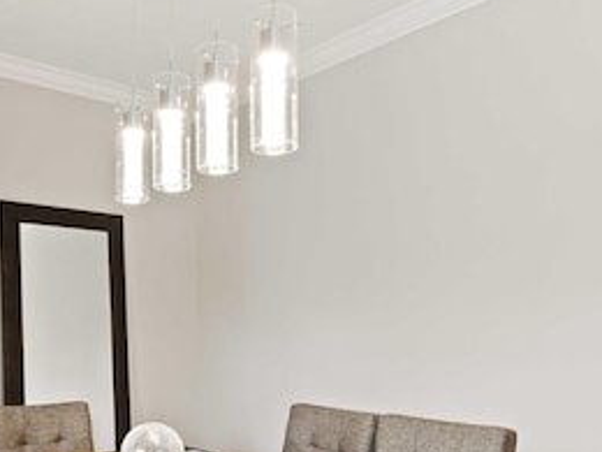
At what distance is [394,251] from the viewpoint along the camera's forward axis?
135 inches

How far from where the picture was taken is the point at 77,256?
12.4 feet

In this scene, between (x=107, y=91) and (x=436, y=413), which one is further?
(x=107, y=91)

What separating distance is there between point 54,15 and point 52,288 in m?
1.43

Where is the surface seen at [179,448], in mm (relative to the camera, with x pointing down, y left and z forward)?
(655, 358, 1886)

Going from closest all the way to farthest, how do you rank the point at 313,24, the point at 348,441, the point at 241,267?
the point at 348,441, the point at 313,24, the point at 241,267

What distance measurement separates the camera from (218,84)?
1.88 meters

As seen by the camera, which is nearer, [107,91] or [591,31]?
[591,31]

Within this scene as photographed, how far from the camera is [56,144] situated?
382 cm

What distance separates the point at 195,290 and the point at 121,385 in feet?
2.91

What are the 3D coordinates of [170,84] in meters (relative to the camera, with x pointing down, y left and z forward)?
(-0.42, 0.40, 2.06)

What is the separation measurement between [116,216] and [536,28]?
7.68ft

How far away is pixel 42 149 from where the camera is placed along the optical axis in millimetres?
3750

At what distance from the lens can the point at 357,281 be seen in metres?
3.56

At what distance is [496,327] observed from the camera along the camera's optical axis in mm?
3033

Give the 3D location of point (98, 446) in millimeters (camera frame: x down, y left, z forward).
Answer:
(1285, 1183, 3666)

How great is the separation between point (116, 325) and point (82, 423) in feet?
4.45

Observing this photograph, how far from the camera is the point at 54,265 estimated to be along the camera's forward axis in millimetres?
3662

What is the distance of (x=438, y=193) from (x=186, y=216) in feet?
5.88

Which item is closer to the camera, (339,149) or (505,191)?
(505,191)

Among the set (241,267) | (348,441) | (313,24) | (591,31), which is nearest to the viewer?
(348,441)

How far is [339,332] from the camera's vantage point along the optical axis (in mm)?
3610

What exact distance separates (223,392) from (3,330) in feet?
4.85
